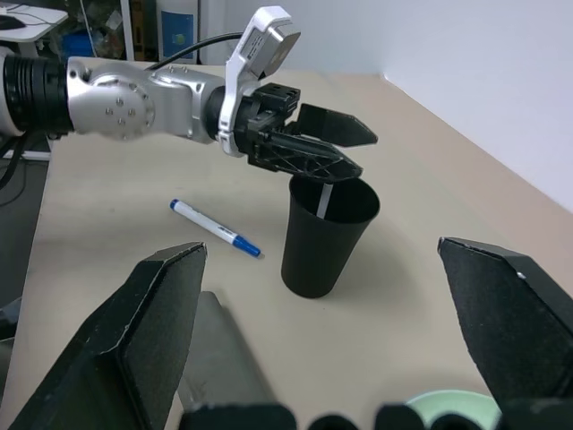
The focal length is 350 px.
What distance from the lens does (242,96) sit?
0.934ft

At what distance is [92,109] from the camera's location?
0.272 meters

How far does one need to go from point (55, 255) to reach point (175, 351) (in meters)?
0.331

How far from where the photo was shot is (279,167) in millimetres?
279

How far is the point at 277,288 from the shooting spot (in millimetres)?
353

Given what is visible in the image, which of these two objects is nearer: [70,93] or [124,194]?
[70,93]

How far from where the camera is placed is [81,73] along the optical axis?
26.8cm

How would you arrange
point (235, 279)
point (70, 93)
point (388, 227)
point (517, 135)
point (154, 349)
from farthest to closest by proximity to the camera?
point (517, 135)
point (388, 227)
point (235, 279)
point (70, 93)
point (154, 349)

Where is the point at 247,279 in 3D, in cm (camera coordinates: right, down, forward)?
(-3.4, 6.4, 35.4)

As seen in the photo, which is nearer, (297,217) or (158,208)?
(297,217)

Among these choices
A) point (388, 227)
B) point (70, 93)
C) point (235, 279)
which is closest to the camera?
point (70, 93)

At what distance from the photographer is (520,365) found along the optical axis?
6.9 cm

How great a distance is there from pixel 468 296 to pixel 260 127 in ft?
0.697

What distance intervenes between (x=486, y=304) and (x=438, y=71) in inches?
33.29

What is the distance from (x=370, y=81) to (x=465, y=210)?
47.0 cm

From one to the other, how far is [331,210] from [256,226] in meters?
0.112

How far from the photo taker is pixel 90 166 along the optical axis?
44.8cm

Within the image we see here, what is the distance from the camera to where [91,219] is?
385mm

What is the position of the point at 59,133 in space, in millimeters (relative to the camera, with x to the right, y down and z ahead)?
(-185, -69, 290)

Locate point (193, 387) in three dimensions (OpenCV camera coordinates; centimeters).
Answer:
(-6.4, 12.5, 25.5)

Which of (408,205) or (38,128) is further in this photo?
(408,205)

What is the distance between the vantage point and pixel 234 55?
0.892 ft

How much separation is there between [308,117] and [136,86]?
150 millimetres
